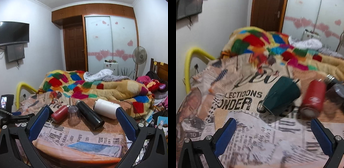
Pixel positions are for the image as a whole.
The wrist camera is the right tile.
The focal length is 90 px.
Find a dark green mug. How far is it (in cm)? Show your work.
Position in the image: (281, 96)
Opposite edges: (267, 110), (294, 82)
Apparent span = sqrt((294 - 267)**2 + (110 - 82)**2) = 39 px
Physical span ~ 8.9 cm
Depth = focal length * physical span / apparent span = 90 * 8.9 / 39 = 20.5 cm
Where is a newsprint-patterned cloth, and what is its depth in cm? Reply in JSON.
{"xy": [258, 138], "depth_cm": 18.3}
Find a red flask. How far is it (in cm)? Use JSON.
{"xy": [313, 100], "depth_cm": 19.4}
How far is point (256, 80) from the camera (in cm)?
30.0
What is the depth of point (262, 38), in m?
0.609
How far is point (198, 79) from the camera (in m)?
0.337
